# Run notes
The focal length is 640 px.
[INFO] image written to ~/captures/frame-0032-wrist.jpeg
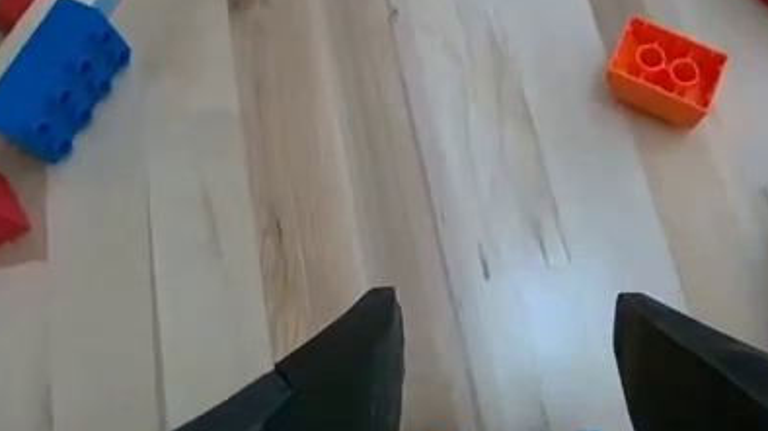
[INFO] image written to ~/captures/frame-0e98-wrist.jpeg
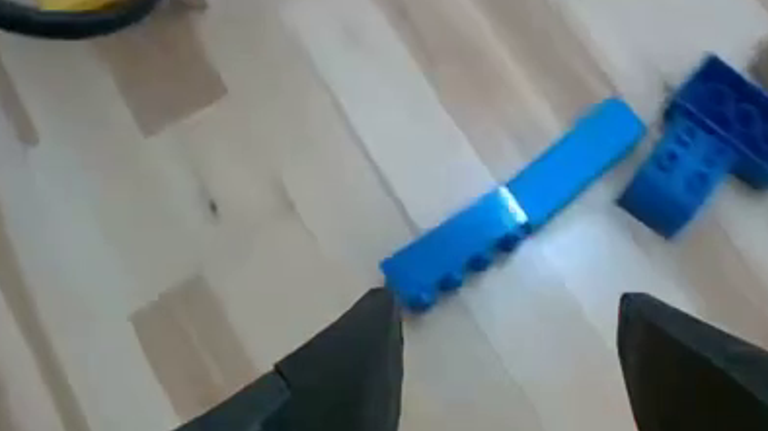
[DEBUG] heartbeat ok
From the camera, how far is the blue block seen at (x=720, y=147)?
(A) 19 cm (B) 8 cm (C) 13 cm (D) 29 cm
D
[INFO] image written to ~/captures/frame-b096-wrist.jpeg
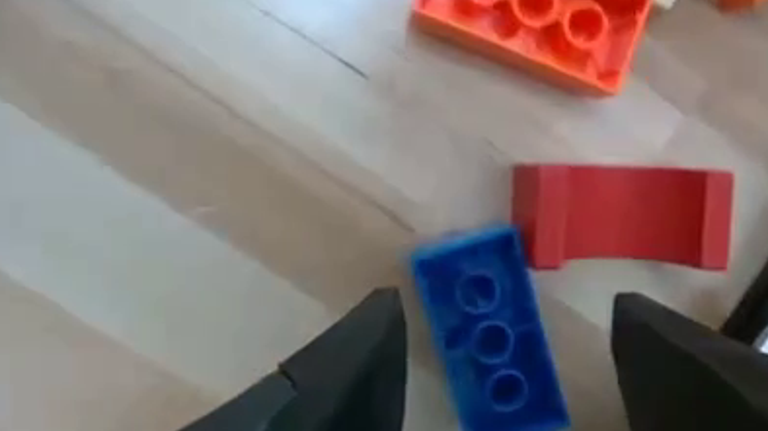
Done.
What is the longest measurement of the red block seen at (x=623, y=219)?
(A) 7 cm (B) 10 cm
A
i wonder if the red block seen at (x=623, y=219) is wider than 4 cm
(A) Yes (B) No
B
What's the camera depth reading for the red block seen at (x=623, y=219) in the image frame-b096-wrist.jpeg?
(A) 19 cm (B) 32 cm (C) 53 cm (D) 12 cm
A
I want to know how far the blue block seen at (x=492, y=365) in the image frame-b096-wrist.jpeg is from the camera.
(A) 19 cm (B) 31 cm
A
